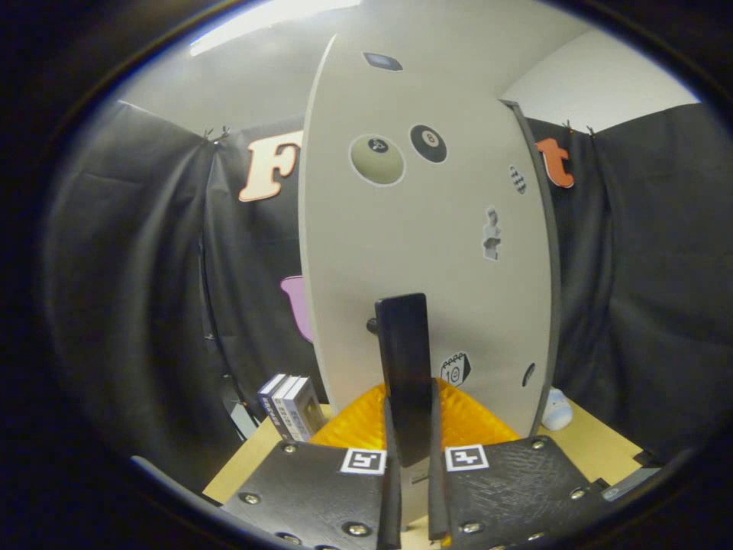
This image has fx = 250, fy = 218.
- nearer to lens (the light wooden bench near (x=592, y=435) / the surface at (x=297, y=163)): light wooden bench near (x=592, y=435)
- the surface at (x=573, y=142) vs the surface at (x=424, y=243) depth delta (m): 0.485
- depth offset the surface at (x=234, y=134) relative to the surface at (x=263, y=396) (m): 0.264
